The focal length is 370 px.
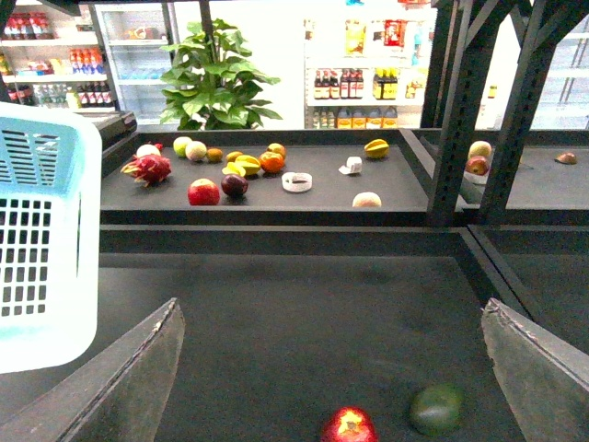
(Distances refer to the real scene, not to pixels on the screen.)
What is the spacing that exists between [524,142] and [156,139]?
4.534 ft

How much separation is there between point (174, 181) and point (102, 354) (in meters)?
1.278

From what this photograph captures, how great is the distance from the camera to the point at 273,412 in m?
0.546

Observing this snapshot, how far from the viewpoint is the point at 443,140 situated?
81.1 cm

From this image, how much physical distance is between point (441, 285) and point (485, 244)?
15.6cm

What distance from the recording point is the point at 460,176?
83.8 cm

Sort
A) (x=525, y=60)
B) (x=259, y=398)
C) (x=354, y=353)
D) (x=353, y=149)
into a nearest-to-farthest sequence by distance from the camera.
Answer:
(x=259, y=398) → (x=354, y=353) → (x=525, y=60) → (x=353, y=149)

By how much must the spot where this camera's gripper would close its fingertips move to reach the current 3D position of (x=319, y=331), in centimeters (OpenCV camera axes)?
(3.7, 17.5, 57.9)

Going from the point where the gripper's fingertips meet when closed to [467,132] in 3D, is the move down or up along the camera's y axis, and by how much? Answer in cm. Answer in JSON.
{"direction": "up", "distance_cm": 22.3}

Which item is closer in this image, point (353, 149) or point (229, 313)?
point (229, 313)

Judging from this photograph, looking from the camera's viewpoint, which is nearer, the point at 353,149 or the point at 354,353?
the point at 354,353

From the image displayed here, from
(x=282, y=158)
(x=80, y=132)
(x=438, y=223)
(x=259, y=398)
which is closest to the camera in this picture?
(x=80, y=132)

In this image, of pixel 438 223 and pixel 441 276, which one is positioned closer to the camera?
pixel 441 276

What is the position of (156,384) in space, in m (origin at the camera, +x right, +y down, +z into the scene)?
(-0.032, 0.037, 0.084)

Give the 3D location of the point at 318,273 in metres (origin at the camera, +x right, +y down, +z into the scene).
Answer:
(0.053, 0.108, 0.821)

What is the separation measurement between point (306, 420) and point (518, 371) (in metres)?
0.516

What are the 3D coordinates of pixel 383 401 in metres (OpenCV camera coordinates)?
(0.134, 0.268, 0.554)

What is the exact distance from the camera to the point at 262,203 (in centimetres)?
114.4

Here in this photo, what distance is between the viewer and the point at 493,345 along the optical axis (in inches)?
3.58

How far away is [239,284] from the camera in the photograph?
2.619 ft

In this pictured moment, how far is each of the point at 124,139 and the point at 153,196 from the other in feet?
1.541

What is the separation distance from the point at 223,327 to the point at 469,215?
67.3 cm

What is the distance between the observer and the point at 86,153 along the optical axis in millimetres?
390

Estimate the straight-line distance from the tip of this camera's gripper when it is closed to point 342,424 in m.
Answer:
0.422

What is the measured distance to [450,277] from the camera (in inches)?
31.35

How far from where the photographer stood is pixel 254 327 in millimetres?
694

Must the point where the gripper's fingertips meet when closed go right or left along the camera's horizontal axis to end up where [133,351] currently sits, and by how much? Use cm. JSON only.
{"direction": "left", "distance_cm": 4.1}
